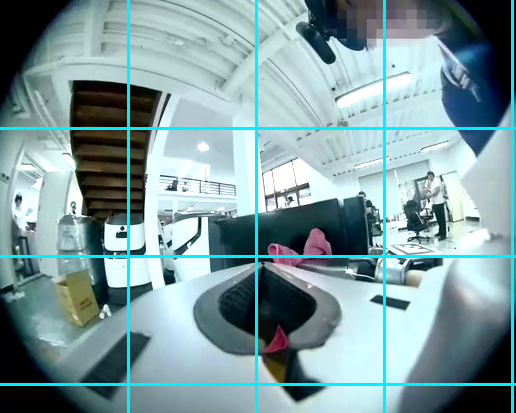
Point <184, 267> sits 3.5 feet from the camera.
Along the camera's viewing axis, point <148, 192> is 2.5 feet out.
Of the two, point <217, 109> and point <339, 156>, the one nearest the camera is point <217, 109>.
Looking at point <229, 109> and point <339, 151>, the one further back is point <339, 151>.
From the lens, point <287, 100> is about 5.0 feet away.
